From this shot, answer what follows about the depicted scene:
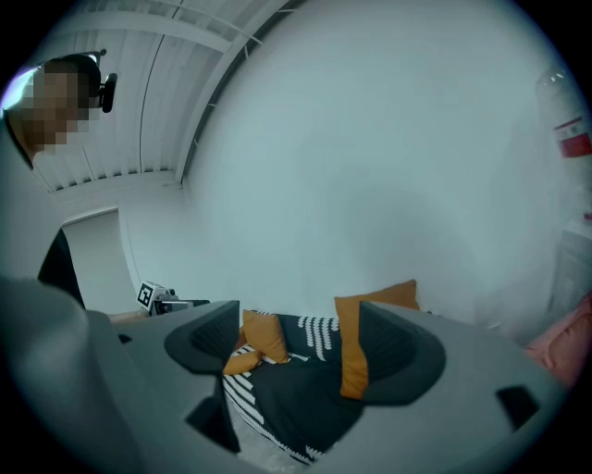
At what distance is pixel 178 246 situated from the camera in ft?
4.820

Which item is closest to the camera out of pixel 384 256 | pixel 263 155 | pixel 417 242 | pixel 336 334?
pixel 417 242

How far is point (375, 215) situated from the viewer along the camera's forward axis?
0.502 meters

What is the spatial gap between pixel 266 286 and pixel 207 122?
1726 mm

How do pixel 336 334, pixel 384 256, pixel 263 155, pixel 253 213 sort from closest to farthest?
pixel 384 256
pixel 336 334
pixel 263 155
pixel 253 213

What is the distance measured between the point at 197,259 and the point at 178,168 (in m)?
1.224

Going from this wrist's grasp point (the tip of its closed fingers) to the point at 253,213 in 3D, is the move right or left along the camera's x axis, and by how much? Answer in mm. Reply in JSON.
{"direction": "left", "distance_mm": 281}

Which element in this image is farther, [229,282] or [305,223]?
[229,282]

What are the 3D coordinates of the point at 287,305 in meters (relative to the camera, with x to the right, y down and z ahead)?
(-0.068, 0.494, 0.921)

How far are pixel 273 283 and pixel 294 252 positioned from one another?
0.342 meters

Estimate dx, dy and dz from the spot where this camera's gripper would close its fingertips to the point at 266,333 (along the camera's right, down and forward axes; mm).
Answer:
(-208, 655, 761)

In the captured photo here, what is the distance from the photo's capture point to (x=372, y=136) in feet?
1.403

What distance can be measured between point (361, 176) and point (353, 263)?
372 mm

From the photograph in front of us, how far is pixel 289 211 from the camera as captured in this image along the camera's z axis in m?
0.736

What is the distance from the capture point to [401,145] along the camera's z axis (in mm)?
378

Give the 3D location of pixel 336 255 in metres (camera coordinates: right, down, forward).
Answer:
(0.185, 0.094, 0.637)

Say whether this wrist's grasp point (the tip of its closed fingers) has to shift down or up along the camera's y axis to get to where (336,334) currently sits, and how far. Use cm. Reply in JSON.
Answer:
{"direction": "down", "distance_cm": 48.1}

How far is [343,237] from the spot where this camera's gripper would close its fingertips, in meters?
0.539

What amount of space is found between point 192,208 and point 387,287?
2252 mm

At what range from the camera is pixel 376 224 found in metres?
0.508

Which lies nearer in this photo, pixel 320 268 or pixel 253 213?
pixel 320 268

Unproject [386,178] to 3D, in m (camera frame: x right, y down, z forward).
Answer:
(0.331, -0.210, 0.445)

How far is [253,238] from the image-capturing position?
37.98 inches

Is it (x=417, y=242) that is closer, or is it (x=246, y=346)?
(x=417, y=242)

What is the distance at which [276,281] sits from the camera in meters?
0.930

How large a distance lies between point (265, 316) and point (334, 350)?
1.797ft

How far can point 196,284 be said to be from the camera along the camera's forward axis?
1.499 meters
